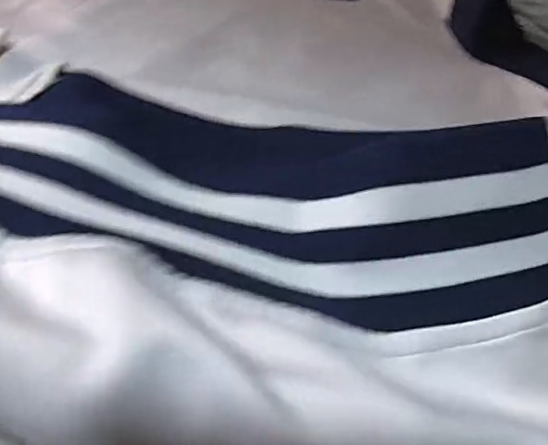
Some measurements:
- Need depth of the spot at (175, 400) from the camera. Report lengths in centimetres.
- 9.5 centimetres.
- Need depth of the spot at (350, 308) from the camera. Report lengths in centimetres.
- 12.9 centimetres.
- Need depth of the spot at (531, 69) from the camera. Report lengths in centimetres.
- 30.7 centimetres.
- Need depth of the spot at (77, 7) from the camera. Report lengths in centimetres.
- 24.9 centimetres.
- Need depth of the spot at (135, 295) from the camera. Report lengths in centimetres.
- 11.1 centimetres.
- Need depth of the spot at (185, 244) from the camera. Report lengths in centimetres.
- 13.3 centimetres.
